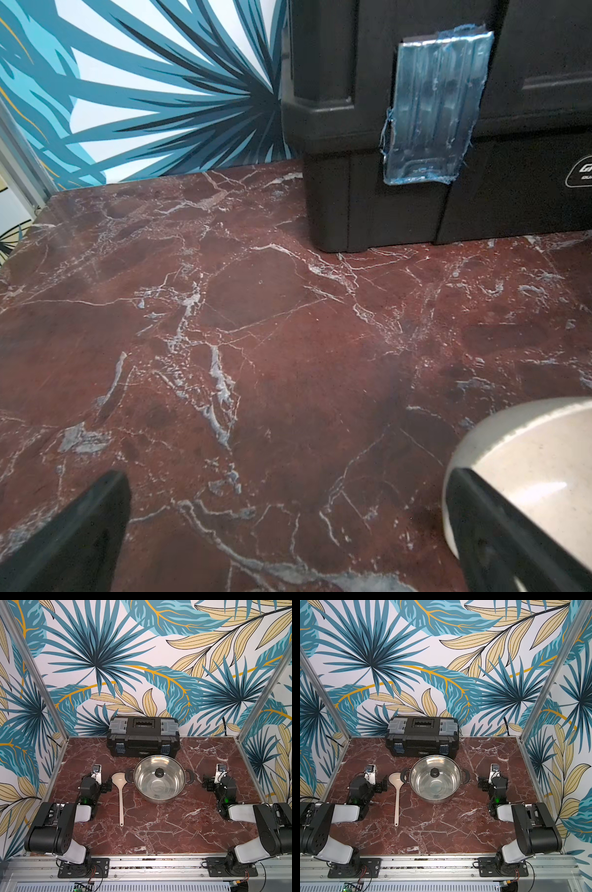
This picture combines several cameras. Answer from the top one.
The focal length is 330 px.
Tell me: point (408, 349) or the bowl at (573, 462), which is nearer the camera?
=> the bowl at (573, 462)
Can you tell if point (173, 403) is closer to the camera than point (48, 28)?
=> yep
How far does the camera sit from point (239, 385) in inches?
=> 8.1 inches
Distance from camera to point (575, 82) minus distance to point (505, 556): what is it in inches?
=> 4.1 inches
Tell me the distance between the camera and point (189, 321). Report lengths in inches.
=> 9.6 inches
How much distance lies between the bowl at (573, 462) and point (239, 385), point to point in inches?
=> 6.3 inches
Roughly how far is point (189, 321) from point (575, 82) in the actual scene in inches?
=> 10.5 inches
